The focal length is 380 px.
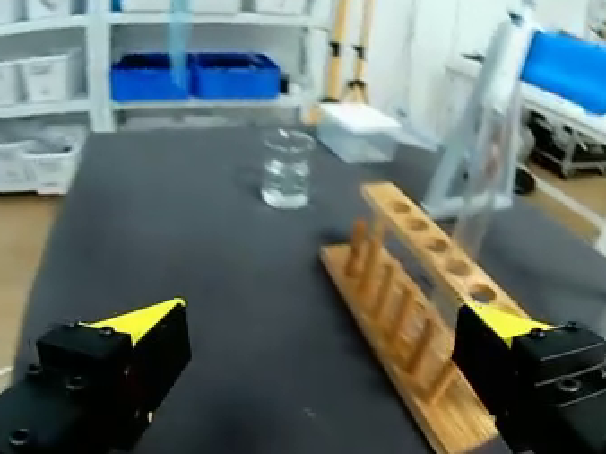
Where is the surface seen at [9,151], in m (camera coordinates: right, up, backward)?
(-1.529, 0.318, -1.500)

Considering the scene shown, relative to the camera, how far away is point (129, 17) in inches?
54.79

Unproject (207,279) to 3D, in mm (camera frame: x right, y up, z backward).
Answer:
(-92, -51, -356)

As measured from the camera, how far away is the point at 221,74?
1631 mm

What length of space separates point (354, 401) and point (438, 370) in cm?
6.8

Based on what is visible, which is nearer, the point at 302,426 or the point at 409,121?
the point at 302,426

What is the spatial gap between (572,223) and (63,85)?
10.210 feet

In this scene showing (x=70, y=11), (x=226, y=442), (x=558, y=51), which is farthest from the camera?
(x=70, y=11)

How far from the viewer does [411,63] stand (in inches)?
99.55

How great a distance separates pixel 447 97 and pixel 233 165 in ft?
8.648

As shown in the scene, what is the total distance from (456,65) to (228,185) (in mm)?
2276

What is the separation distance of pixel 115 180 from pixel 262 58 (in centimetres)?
179.4

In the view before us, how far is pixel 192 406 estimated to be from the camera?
23.9 centimetres

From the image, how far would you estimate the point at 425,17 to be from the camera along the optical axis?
235.9 centimetres

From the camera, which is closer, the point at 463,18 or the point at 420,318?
the point at 420,318

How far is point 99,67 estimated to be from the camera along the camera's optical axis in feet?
4.879

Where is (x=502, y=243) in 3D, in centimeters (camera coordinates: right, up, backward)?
(25.9, -2.8, -44.5)

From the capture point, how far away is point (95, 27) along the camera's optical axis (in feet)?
4.523

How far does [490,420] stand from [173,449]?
0.702ft

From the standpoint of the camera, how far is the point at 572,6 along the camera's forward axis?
105.33 inches

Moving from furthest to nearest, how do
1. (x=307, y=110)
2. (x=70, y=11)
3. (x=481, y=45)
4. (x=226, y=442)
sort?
(x=481, y=45) > (x=307, y=110) > (x=70, y=11) > (x=226, y=442)

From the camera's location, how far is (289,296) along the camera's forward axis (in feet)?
1.139

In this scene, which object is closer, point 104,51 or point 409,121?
point 104,51
